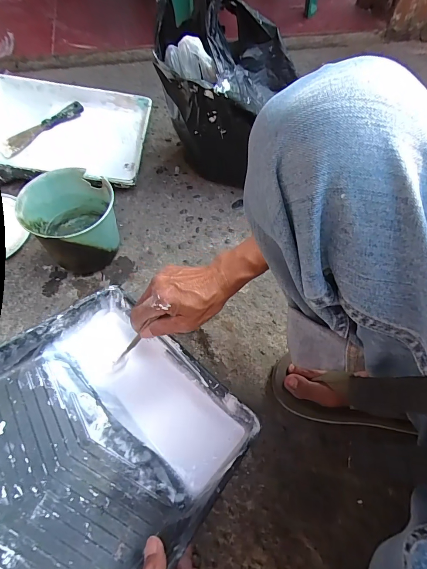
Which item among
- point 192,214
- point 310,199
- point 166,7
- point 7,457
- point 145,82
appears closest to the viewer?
point 310,199

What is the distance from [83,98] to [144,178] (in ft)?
0.878

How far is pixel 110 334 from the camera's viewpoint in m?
0.477

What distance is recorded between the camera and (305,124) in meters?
0.155

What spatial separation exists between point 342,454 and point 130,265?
44.2 centimetres

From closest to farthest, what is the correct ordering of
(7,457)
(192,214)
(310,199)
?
1. (310,199)
2. (7,457)
3. (192,214)

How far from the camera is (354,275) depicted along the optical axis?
185 millimetres

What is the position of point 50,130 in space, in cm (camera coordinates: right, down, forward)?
(-36.4, -34.4, 71.8)

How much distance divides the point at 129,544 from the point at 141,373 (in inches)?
7.28

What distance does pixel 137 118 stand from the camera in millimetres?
766

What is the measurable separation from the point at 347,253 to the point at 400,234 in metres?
0.027

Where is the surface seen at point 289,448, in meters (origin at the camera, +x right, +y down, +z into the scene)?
(0.103, 0.224, 0.439)

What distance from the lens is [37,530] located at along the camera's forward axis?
11.67 inches

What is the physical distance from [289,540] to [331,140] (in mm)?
443

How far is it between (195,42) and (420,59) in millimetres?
981

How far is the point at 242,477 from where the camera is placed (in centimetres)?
41.7

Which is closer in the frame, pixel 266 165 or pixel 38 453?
pixel 266 165

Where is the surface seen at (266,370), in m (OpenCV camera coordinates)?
(0.080, 0.131, 0.491)

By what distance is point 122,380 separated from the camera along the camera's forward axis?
0.436 m

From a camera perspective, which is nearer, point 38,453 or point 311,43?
point 38,453

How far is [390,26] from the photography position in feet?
3.348

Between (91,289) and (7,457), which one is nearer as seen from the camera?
(7,457)

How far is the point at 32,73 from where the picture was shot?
0.900 metres
